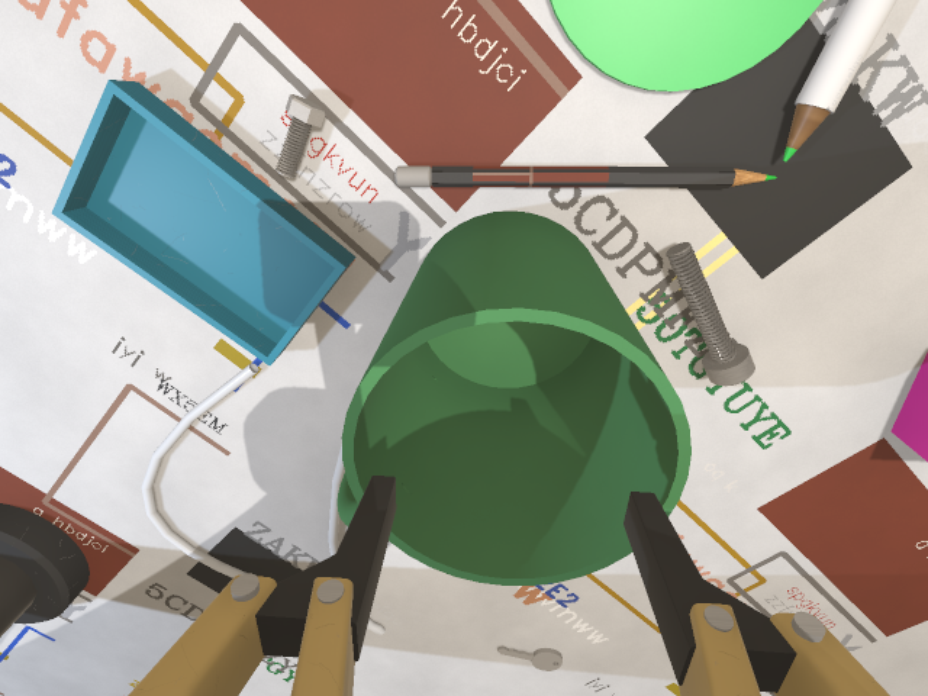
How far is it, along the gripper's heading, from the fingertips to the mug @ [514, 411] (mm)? 93 millimetres.
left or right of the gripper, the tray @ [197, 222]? Left, no doubt.
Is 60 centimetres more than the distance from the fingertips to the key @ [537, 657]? yes
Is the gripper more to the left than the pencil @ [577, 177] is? yes
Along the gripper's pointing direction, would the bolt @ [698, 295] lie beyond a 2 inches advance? yes
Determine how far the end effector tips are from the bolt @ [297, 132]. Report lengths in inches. That's about 6.1 inches.
